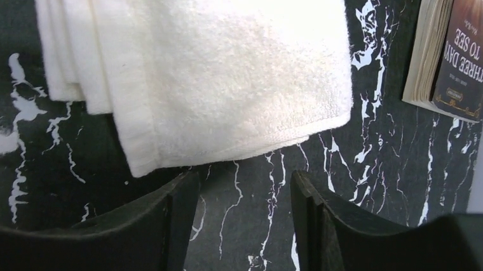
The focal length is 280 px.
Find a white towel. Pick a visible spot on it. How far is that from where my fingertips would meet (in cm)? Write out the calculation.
Where the fingertips would meet: pixel (243, 175), depth ~ 14.9 cm
White towel: pixel (227, 58), depth ~ 11.6 cm
Forward = object depth - fingertip depth = 11.6 - 14.9 = -3.3 cm
Right of the fingertips ~ -0.5 cm
Down from the fingertips ~ -5.3 cm
Distance = sqrt(forward**2 + right**2 + down**2) = sqrt((-3.3)**2 + (-0.5)**2 + (-5.3)**2) = 6.3 cm
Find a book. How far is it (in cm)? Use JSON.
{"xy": [461, 12], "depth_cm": 24.9}
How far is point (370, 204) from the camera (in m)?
0.247
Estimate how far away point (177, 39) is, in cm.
10.8
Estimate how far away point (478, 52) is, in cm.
28.5
